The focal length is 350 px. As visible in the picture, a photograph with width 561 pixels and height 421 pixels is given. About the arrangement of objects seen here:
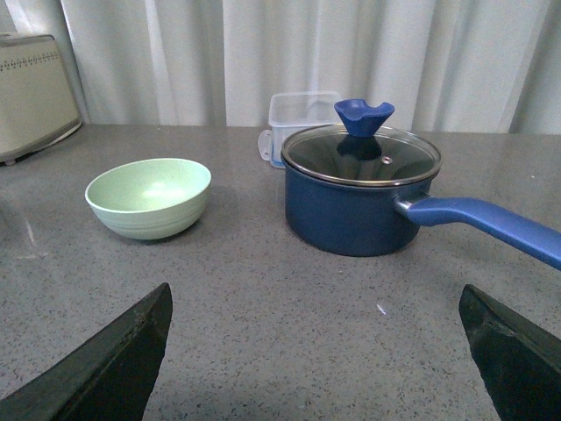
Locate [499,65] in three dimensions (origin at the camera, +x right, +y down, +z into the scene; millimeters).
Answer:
(414, -284, 656)

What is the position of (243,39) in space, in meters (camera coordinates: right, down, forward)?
(-0.071, -0.332, 0.655)

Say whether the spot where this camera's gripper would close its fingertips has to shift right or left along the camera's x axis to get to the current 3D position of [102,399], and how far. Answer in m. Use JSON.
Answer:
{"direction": "left", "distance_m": 0.043}

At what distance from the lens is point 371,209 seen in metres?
0.33

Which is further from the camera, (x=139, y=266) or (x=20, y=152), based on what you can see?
(x=20, y=152)

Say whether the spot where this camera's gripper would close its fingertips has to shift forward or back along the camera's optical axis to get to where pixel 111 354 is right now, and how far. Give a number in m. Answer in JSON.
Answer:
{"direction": "back", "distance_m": 0.030}

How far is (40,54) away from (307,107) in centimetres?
50.6

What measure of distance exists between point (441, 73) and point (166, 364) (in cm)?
69.4

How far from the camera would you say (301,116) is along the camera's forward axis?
28.96 inches

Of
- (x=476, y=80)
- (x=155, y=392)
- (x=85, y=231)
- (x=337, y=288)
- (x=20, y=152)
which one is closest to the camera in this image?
(x=155, y=392)

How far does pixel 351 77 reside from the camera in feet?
2.24

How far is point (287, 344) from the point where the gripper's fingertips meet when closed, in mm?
186

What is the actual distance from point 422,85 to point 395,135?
1.218ft

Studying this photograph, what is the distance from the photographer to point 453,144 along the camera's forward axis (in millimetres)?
664

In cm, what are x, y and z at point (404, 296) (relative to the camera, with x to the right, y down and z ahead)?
(11.2, 7.4, 31.5)

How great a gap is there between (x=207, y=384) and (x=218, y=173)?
14.39 inches

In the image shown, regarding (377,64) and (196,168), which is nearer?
(196,168)

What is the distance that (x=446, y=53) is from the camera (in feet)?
2.14

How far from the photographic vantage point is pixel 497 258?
36.1 cm

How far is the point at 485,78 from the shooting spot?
0.67 m

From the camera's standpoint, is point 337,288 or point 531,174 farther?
point 531,174

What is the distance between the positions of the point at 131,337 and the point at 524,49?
0.81 m

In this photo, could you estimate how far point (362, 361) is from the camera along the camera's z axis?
256 mm

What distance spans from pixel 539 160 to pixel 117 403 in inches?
28.43

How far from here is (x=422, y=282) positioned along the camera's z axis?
330 mm

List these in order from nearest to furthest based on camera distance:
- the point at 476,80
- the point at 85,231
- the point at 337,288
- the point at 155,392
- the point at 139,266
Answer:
the point at 155,392 < the point at 337,288 < the point at 139,266 < the point at 85,231 < the point at 476,80

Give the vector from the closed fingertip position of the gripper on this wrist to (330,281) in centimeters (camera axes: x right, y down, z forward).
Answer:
(3.9, 4.1, 23.2)
